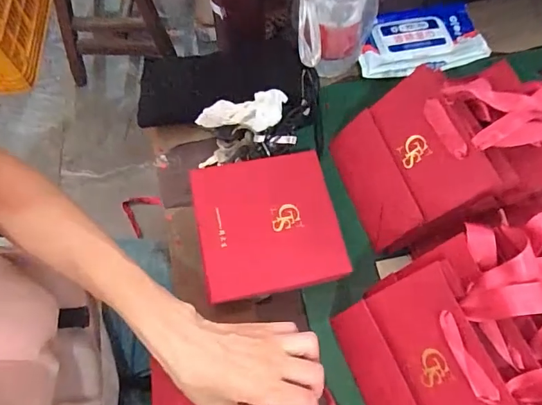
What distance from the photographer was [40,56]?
112.2 centimetres

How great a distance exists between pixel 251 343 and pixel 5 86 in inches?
42.27

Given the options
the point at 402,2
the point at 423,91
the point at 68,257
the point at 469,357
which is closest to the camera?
the point at 469,357

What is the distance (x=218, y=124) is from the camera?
1.585 ft

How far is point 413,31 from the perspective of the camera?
54.0cm

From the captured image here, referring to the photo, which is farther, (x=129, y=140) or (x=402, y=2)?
(x=129, y=140)

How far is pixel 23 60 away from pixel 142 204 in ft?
1.684

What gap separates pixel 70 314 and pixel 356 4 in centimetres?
42.5

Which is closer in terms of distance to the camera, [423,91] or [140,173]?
[423,91]

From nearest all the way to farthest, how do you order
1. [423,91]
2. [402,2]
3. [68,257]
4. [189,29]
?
[68,257] < [423,91] < [402,2] < [189,29]

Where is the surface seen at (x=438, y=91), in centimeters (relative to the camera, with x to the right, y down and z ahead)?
(15.7, -10.4, 39.7)

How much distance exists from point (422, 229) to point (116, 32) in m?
0.890

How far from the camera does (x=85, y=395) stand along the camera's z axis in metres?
0.414

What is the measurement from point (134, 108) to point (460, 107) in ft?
2.869

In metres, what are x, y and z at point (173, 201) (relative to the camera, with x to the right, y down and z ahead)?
(-0.110, -0.001, 0.479)

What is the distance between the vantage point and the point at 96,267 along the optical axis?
358 mm

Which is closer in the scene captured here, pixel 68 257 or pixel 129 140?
pixel 68 257

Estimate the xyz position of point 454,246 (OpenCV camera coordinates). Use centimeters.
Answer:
(14.3, 3.4, 33.0)

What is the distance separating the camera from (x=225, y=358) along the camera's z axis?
1.096 feet

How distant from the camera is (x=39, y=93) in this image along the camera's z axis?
43.47 inches

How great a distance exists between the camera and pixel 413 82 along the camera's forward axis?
1.382ft

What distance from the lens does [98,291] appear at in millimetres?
352

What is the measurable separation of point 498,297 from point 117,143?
959mm
